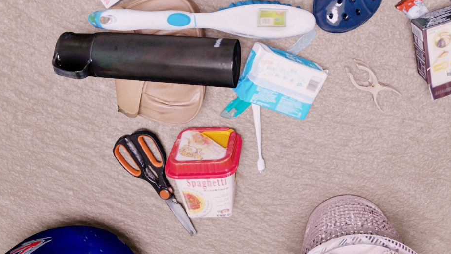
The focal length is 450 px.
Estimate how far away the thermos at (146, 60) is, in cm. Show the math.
Opposite edges: (54, 54), (240, 63)
Real span across the view ~ 25.4 cm
Span in the image = sqrt((240 - 54)**2 + (63 - 54)**2) = 186 px
Depth = focal length * real span / span in the image = 450 * 25.4 / 186 = 61.5 cm
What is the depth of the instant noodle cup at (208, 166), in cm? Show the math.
Opposite edges: (203, 127), (203, 217)
Real span across the view ~ 15.0 cm
Span in the image = 217 - 127 = 90 px
Depth = focal length * real span / span in the image = 450 * 15.0 / 90 = 75.0 cm
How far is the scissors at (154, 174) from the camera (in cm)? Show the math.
Opposite edges: (113, 148), (196, 232)
Real span across the view ~ 21.4 cm
Span in the image = sqrt((196 - 113)**2 + (232 - 148)**2) = 118 px
Depth = focal length * real span / span in the image = 450 * 21.4 / 118 = 81.6 cm
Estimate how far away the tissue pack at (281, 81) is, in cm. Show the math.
Opposite edges: (262, 43), (228, 118)
Real span across the view ~ 13.0 cm
Span in the image = sqrt((262 - 228)**2 + (118 - 43)**2) = 82 px
Depth = focal length * real span / span in the image = 450 * 13.0 / 82 = 71.3 cm
